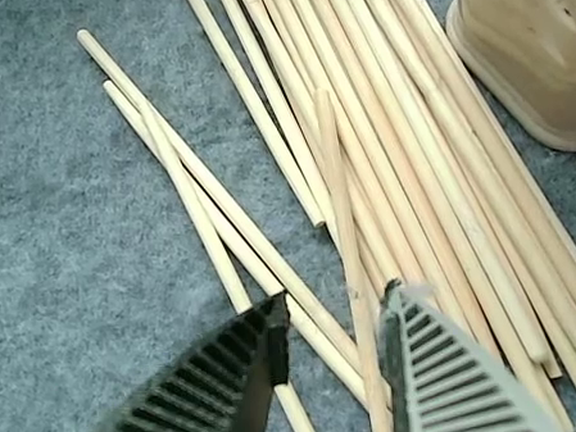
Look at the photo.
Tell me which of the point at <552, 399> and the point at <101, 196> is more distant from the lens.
the point at <101, 196>
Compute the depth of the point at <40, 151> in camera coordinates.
23.7 centimeters
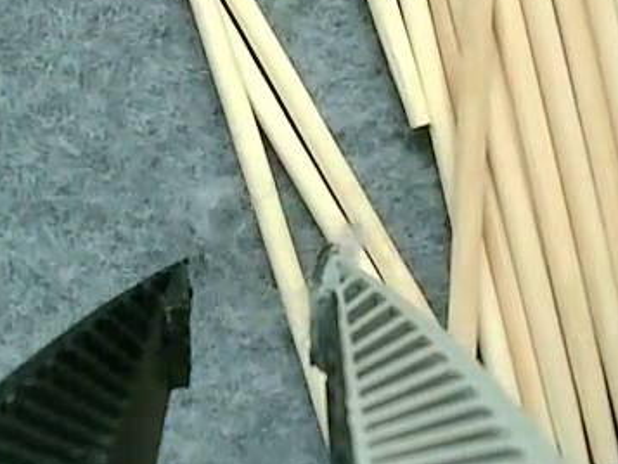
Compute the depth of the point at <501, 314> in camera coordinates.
16.4 centimeters
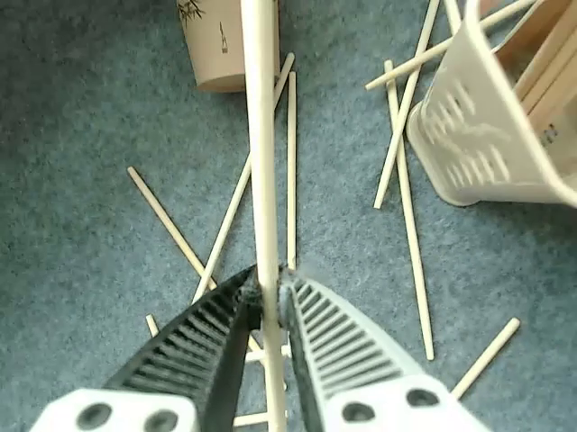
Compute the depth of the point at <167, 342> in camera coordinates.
9.6 centimeters
